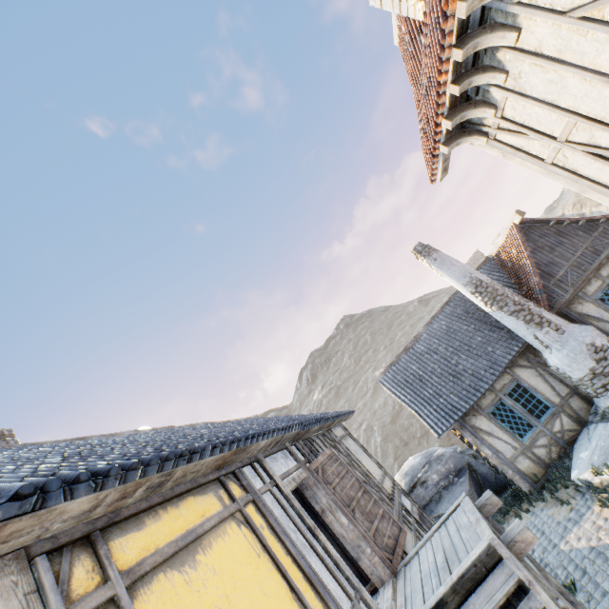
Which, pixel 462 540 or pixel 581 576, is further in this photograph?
pixel 581 576

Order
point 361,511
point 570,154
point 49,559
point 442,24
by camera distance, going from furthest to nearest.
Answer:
point 361,511 → point 570,154 → point 442,24 → point 49,559

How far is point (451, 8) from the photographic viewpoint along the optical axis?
3.12m

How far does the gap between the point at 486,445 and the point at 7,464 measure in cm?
1217

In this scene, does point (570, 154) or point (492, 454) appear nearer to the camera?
point (570, 154)

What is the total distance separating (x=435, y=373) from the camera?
12203mm

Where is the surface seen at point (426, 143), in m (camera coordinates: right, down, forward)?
(2.27, -2.99, 5.65)

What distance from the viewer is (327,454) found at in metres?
6.76

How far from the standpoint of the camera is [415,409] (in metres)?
11.8

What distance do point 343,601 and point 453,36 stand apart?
691 cm

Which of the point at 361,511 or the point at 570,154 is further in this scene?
the point at 361,511

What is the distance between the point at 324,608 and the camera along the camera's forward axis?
3473 millimetres

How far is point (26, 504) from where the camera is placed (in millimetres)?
1601

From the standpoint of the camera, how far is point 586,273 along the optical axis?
10.2 meters

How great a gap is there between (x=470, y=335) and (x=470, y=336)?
0.15ft

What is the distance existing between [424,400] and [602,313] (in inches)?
252

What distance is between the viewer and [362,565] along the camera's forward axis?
5.30 metres

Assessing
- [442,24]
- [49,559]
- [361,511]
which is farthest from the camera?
[361,511]

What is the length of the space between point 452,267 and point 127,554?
11703 mm

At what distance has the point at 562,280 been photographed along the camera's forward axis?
34.2ft

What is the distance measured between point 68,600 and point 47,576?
20 cm

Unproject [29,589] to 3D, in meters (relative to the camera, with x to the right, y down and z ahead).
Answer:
(-1.65, 1.71, 1.82)

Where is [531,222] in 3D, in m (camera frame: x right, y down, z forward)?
(8.27, -3.00, 11.09)
